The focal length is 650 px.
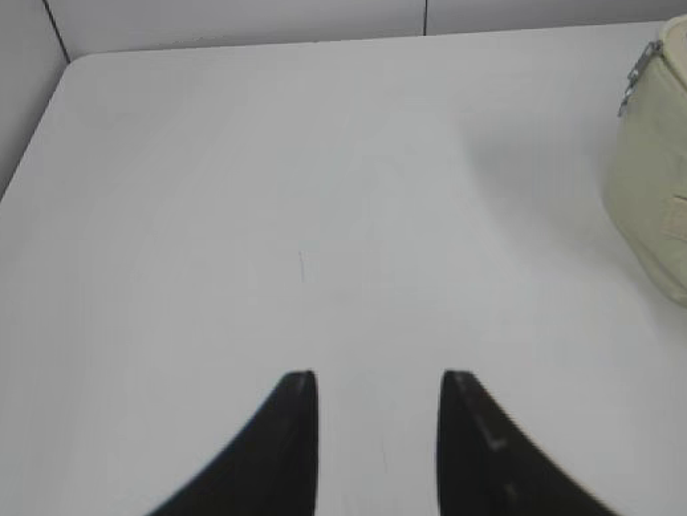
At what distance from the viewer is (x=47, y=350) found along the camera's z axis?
440mm

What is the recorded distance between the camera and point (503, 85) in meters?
0.62

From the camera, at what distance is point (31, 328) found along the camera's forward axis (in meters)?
0.45

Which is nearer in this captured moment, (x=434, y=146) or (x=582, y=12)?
(x=434, y=146)

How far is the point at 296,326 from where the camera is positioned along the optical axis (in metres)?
0.44

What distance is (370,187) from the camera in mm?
532

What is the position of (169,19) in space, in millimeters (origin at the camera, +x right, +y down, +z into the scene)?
(-183, -250, 687)

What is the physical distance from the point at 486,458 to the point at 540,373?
0.34 metres

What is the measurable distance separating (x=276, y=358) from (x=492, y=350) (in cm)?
13.9

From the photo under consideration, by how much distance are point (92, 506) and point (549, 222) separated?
360 mm

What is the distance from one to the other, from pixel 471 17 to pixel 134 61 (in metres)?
0.37

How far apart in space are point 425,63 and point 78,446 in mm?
470

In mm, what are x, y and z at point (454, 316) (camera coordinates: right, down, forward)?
(75, 39, 440)

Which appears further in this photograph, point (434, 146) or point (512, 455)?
point (434, 146)

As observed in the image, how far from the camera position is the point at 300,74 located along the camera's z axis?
65.3cm

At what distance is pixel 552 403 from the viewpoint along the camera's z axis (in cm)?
39.2

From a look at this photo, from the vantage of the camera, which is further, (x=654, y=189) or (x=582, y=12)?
(x=582, y=12)

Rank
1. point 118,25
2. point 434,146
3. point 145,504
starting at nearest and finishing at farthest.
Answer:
point 145,504 < point 434,146 < point 118,25

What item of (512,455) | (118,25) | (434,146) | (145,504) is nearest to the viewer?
(512,455)

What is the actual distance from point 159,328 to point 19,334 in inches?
3.70

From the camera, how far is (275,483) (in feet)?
0.27

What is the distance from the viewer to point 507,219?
1.640 feet

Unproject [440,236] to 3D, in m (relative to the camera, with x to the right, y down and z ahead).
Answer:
(0.074, -0.016, 0.490)
